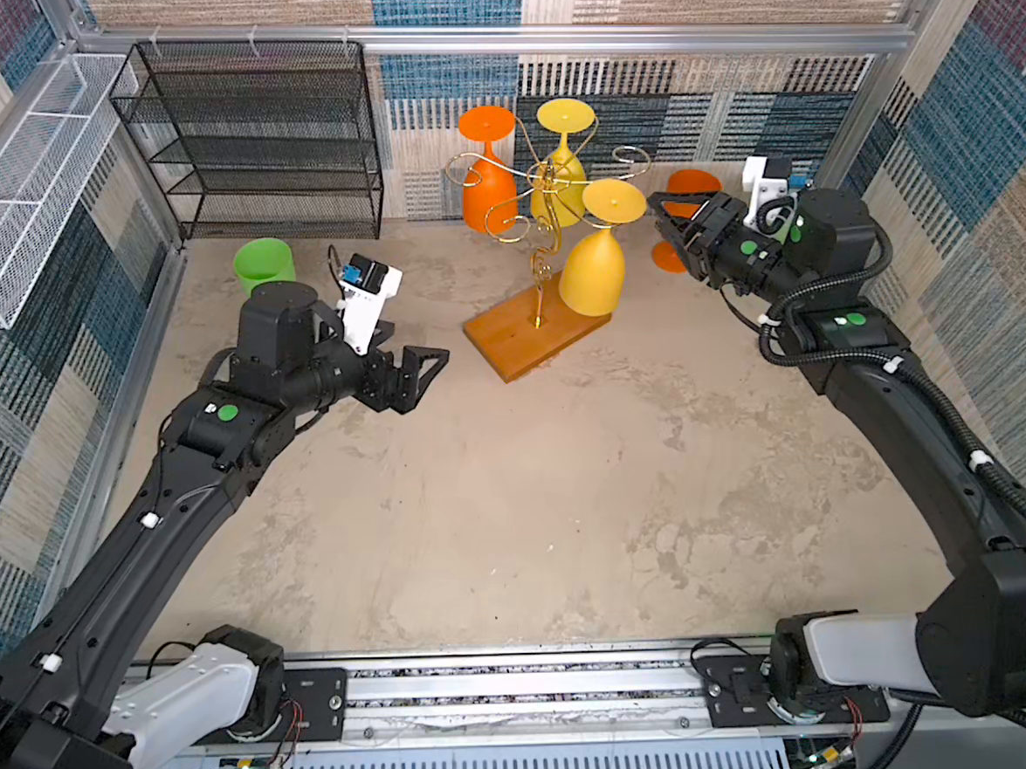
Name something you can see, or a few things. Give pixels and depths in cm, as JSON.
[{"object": "aluminium base rail", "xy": [608, 723], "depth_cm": 73.9}, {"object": "black mesh shelf rack", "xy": [248, 140], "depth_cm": 113.0}]
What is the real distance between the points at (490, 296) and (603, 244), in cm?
34.2
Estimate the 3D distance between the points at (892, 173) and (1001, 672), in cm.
83.1
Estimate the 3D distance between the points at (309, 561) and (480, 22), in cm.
78.7
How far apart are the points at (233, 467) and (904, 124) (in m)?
1.068
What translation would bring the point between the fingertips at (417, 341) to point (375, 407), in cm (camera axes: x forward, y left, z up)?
-8.9, 3.5, -5.7
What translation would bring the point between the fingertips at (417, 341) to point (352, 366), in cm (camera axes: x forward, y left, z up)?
-10.3, 5.5, -1.5
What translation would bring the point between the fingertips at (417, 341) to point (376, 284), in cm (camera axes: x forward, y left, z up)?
-10.3, 3.2, 6.4
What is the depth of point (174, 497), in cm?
47.6
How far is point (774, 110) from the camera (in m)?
1.122
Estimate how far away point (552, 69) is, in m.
1.047
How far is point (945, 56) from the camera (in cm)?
92.9
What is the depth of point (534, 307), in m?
1.055
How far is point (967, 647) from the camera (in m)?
0.436
